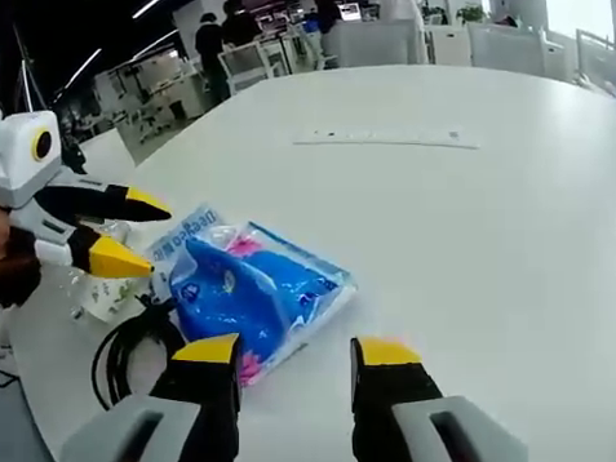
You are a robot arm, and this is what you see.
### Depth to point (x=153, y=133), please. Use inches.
154.7 in

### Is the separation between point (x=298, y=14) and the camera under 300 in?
Yes

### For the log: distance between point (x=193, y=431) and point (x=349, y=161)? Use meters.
0.351 m

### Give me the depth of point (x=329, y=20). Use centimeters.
229.7 cm

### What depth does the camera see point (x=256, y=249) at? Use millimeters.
237 mm

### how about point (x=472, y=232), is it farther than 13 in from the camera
No

